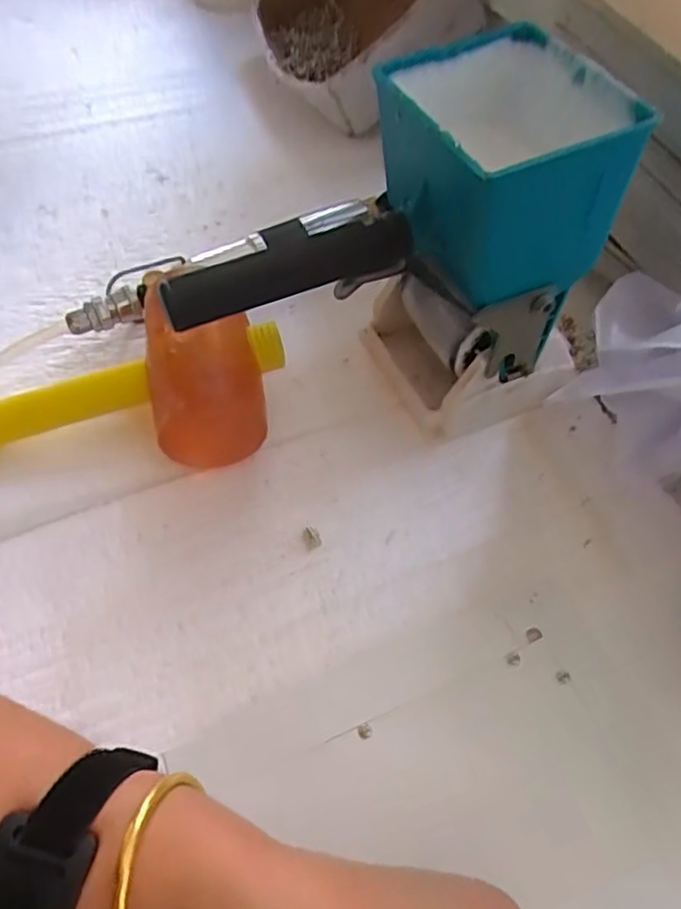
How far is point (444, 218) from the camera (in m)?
0.293
